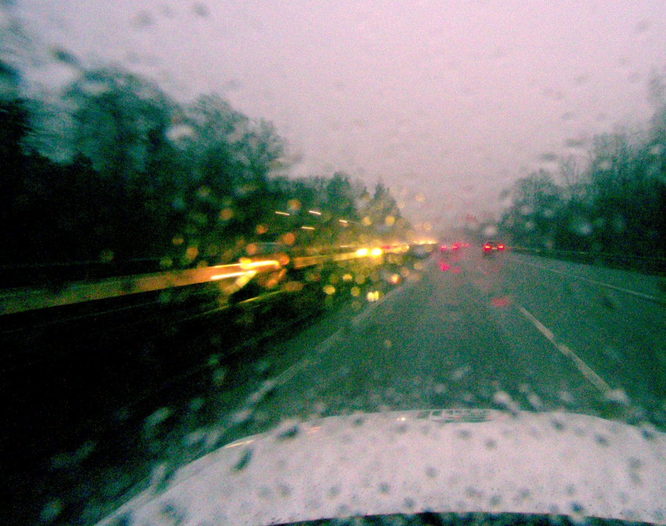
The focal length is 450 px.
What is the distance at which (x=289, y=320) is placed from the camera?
8790 millimetres

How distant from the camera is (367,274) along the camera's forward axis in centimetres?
1824

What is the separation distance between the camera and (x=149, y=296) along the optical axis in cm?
721

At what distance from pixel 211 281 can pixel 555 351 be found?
19.3 feet

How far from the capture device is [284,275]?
35.2 feet

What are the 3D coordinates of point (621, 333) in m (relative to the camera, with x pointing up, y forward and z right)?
(-1.16, 6.47, 4.60)

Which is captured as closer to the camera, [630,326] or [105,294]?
[105,294]

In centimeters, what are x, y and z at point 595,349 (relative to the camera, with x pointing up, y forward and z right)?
(-121, 563, 359)

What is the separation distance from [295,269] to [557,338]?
740 cm

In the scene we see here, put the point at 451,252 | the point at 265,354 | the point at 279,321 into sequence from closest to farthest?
the point at 265,354 → the point at 279,321 → the point at 451,252

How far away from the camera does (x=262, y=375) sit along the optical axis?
574 centimetres

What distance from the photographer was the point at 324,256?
49.3 ft

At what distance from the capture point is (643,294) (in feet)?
36.3

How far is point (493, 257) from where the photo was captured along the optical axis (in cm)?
3951

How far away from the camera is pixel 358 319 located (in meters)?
9.21

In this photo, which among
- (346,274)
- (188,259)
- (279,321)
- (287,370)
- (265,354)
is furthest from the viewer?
(346,274)

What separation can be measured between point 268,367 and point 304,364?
0.43 metres

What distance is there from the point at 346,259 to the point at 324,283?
109 inches

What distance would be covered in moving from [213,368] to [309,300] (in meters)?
4.65

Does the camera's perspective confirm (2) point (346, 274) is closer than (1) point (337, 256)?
No

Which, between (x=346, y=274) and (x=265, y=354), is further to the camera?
(x=346, y=274)

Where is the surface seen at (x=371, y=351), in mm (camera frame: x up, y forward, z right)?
(-1210, 6437, 566)

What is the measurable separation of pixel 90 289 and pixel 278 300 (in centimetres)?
550
